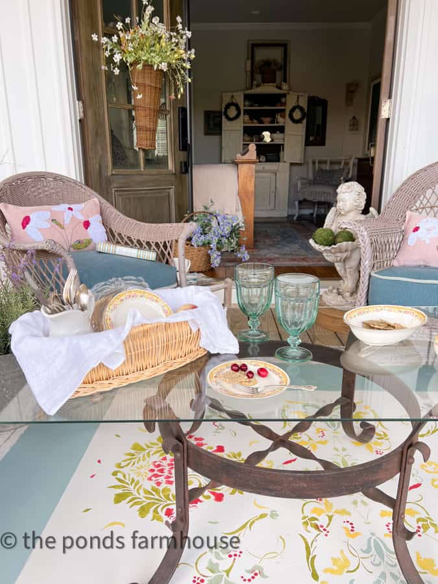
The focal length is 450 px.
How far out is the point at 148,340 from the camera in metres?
1.00

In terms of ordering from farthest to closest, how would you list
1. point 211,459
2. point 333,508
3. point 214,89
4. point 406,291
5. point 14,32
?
point 214,89 → point 14,32 → point 406,291 → point 333,508 → point 211,459

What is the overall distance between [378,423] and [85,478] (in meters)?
1.04

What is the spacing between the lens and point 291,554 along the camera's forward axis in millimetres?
1136

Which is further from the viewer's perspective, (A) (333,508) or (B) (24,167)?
(B) (24,167)

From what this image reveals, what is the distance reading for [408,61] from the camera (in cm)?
269

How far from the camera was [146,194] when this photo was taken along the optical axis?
3.11m

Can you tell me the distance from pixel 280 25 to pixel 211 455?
7.45m

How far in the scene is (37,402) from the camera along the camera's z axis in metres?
0.89

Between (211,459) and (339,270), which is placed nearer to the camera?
(211,459)

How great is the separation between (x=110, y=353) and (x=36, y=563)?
626 mm

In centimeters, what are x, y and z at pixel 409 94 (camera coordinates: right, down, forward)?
(116, -120, 273)

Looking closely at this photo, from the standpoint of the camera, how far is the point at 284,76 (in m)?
7.21

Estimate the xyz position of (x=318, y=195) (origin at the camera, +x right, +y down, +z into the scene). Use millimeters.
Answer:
(1502, -1457, 6793)

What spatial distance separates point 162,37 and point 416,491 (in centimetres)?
259

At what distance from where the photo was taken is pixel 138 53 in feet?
8.52

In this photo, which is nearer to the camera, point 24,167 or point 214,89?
point 24,167

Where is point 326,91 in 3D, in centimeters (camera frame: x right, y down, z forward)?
(176, -327, 734)

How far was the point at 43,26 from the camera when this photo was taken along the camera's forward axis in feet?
8.35

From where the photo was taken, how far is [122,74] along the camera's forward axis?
113 inches

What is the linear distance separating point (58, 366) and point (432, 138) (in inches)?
109

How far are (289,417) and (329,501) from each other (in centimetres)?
59

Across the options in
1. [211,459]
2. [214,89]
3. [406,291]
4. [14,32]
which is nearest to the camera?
[211,459]
